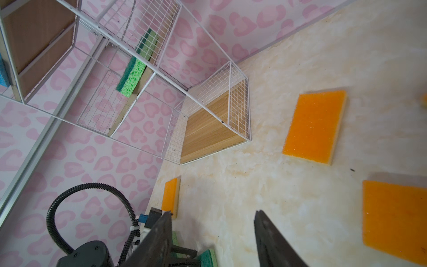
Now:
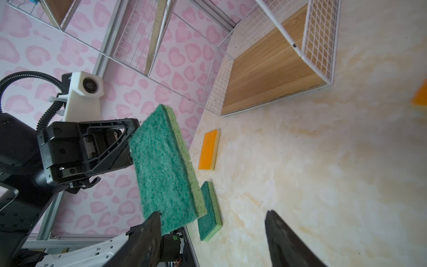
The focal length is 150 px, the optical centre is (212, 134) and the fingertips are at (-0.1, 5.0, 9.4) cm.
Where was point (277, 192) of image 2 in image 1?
[228, 224]
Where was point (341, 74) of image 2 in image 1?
[254, 134]
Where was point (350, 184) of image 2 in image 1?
[267, 206]
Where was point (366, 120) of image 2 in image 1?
[269, 163]
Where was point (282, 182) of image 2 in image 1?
[231, 215]
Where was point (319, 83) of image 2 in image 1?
[243, 140]
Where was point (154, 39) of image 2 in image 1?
[122, 114]
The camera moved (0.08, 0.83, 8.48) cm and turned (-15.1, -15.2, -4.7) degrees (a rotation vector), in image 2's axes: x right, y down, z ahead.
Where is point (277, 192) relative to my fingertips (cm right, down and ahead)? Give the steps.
Same point in image 1: (228, 224)
Lens distortion: small
With the camera's turn undone = (228, 224) rotated by (15.1, 15.2, 4.7) degrees = (261, 182)
Shift in x = 261 - 277 = -16 px
Pixels from centre = 261 - 212 = 49 px
Depth = (focal length * move right - pixels from centre * move ahead) / shift = (150 * 0.08 - 49 * 8.48) / (-16) = (12 - 415.52) / (-16) = -403.52 / (-16) = 25.2 cm
Right of the camera: about 11.0 cm
Down from the camera: about 9.2 cm
Offset = (right, down, depth) - fingertips = (11.0, 9.2, 25.2) - (-0.1, 5.0, 9.4) = (11.1, 4.2, 15.8) cm
Is that point where the fingertips would close? no
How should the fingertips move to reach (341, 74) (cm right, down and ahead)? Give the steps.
Same point in image 1: (254, 134)
Lens distortion: small
With the camera's turn undone = (254, 134) rotated by (15.1, 15.2, 4.7) degrees = (306, 97)
Shift in x = 306 - 341 = -35 px
Pixels from centre = 306 - 212 = 94 px
Depth = (focal length * move right - pixels from centre * move ahead) / shift = (150 * 0.08 - 94 * 8.48) / (-35) = (12 - 797.12) / (-35) = -785.12 / (-35) = 22.4 cm
Right of the camera: about 19.5 cm
Down from the camera: about -8.4 cm
Offset = (right, down, depth) - fingertips = (19.5, -8.4, 22.4) - (-0.1, 5.0, 9.4) = (19.6, -13.4, 13.0) cm
Is that point where the fingertips would close? no
